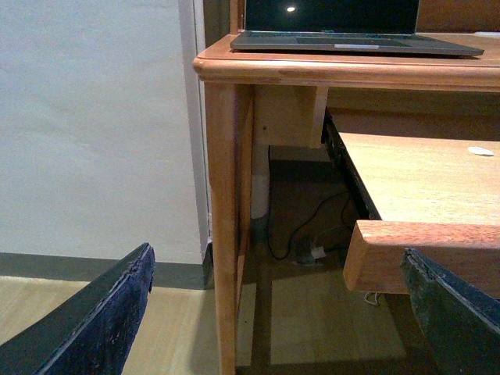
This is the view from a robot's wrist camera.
Operator: Relative to where the hand is now, is the desk leg left or right?
Robot: Left.
Operator: How far should the end effector advance along its axis to be level with the desk leg (meters)?
Robot: Approximately 0.295 metres.
